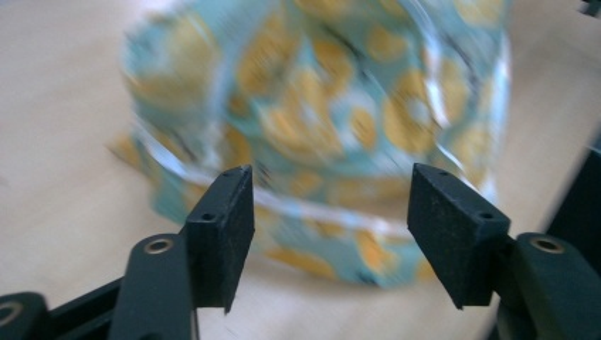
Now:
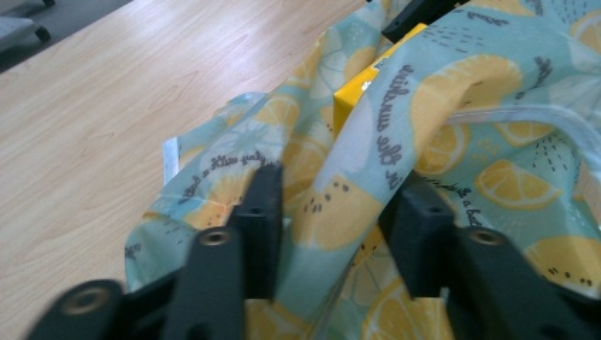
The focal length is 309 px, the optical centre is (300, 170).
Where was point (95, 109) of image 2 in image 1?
[110, 26]
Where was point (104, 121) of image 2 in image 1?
[116, 34]
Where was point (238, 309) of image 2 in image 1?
on the gripper
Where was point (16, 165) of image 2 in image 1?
[38, 53]
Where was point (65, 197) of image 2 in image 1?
[76, 78]
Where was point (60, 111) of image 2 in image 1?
[80, 23]
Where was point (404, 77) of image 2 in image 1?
out of view
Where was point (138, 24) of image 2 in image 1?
out of view
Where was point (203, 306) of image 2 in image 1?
on the gripper
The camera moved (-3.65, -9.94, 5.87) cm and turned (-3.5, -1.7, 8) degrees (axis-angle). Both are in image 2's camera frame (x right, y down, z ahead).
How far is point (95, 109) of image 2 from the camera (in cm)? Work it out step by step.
Match in image 1: (110, 26)
Lens distortion: small
Without the rotation = (110, 26) rotated by (3.5, 1.7, -8) degrees = (98, 33)
Shift in y = 33 − 109 = -76 px
Pixels from centre = 33 − 170 = -137 px
Depth = (focal length × move down − pixels from centre × move ahead) / shift = (309 × (-9.94) − (-137) × 5.87) / (-76) = (-3071.46 − (-804.19)) / (-76) = -2267.27 / (-76) = 29.8 cm
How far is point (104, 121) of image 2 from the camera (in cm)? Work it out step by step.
Match in image 1: (116, 34)
Lens distortion: small
Without the rotation = (116, 34) rotated by (3.5, 1.7, -8) degrees = (105, 41)
Shift in y = 41 − 121 = -80 px
Pixels from centre = 41 − 170 = -129 px
Depth = (focal length × move down − pixels from centre × move ahead) / shift = (309 × (-9.94) − (-129) × 5.87) / (-80) = (-3071.46 − (-757.23)) / (-80) = -2314.23 / (-80) = 28.9 cm
